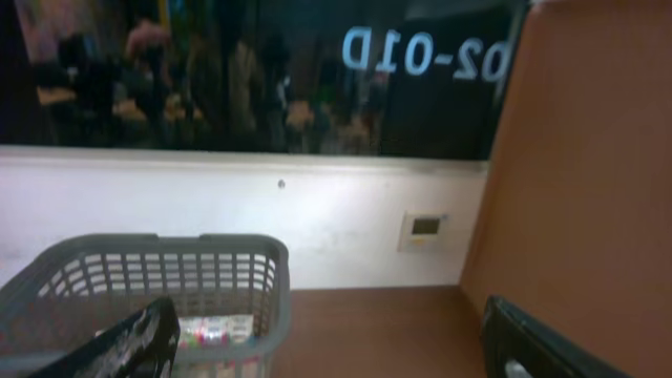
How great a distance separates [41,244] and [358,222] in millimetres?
791

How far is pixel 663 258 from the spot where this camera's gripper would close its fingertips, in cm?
67.1

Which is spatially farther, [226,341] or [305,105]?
[305,105]

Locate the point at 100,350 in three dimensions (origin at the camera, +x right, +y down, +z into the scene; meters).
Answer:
(-0.045, 0.031, 0.065)

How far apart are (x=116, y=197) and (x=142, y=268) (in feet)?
0.73

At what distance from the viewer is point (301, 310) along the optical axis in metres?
0.92

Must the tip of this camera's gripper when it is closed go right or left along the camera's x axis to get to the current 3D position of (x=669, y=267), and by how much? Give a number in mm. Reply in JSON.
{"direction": "right", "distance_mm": 514}

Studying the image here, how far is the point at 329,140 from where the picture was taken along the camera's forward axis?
2.765ft

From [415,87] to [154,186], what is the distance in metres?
0.67

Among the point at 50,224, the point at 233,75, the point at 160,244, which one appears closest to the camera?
the point at 160,244

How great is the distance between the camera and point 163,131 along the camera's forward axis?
0.77 metres

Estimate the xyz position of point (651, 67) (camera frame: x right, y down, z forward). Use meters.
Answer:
(0.515, -0.194, 0.547)

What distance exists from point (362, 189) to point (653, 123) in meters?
0.57

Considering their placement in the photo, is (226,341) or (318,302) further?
(318,302)

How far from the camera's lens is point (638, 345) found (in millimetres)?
555

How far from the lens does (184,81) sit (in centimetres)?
73.9

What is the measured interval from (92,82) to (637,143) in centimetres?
103.8

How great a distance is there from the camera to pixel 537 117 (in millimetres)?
780

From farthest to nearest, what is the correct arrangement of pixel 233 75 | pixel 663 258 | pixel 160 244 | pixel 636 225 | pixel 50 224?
pixel 50 224
pixel 233 75
pixel 160 244
pixel 636 225
pixel 663 258

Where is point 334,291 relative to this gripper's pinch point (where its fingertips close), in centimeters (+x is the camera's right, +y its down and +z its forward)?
(0.4, 26.9, 90.6)

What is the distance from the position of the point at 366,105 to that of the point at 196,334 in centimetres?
62.6

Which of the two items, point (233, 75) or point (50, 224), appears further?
point (50, 224)

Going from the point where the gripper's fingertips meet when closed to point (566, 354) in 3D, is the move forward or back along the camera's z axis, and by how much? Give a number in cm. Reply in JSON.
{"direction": "back", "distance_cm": 3.1}

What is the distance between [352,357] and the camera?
2.599 ft

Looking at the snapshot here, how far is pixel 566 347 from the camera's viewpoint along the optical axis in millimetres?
66

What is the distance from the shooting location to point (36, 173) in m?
0.76

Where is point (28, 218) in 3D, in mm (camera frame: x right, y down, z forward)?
(-717, 73, 795)
